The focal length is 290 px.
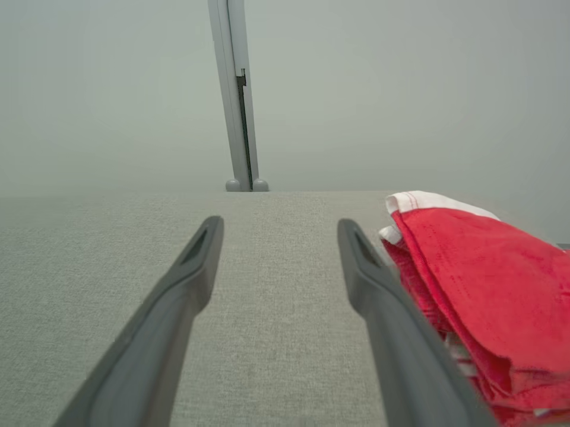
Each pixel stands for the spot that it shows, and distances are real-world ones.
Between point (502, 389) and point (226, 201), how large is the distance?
358 millimetres

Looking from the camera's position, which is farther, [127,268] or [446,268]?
[127,268]

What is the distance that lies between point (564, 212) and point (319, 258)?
2.559 ft

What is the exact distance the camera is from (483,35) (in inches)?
20.60

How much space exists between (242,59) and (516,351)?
624mm

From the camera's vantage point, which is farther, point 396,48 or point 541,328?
point 396,48

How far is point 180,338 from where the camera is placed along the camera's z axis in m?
0.068

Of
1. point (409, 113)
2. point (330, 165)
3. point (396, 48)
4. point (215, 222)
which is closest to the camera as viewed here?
point (215, 222)

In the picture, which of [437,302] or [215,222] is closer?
[215,222]

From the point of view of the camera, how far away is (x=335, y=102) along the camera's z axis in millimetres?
618

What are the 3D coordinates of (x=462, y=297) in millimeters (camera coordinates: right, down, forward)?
(116, 55, 188)

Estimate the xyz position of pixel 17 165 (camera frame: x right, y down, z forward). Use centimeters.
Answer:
(-73.3, -13.1, 76.8)

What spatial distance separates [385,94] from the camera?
599mm

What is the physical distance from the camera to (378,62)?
56.8 centimetres

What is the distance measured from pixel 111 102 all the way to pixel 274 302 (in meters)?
0.649

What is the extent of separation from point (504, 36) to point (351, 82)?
0.943 ft

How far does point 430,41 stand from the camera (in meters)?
0.539

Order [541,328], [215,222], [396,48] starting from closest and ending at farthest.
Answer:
[215,222] < [541,328] < [396,48]

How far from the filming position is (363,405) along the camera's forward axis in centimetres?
18.9

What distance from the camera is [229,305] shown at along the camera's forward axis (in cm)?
25.5

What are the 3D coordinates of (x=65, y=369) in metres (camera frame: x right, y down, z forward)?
(-0.164, 0.117, 0.212)

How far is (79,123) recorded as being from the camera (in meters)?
0.688

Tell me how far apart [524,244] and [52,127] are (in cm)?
93.1
